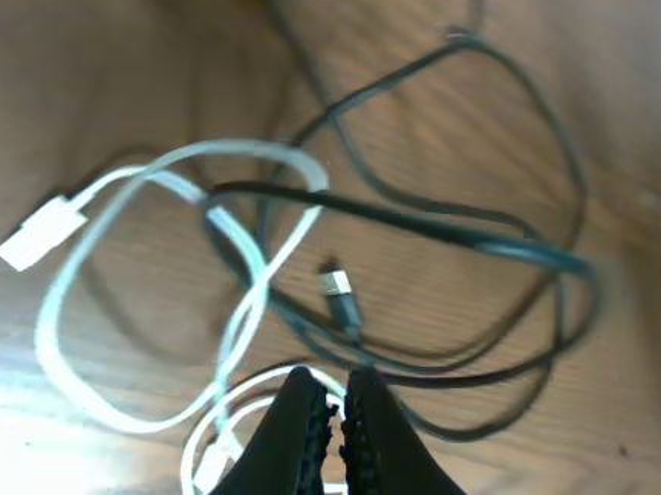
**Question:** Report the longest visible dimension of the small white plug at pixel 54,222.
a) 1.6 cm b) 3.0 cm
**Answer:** b) 3.0 cm

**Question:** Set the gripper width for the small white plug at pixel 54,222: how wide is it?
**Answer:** 1.4 cm.

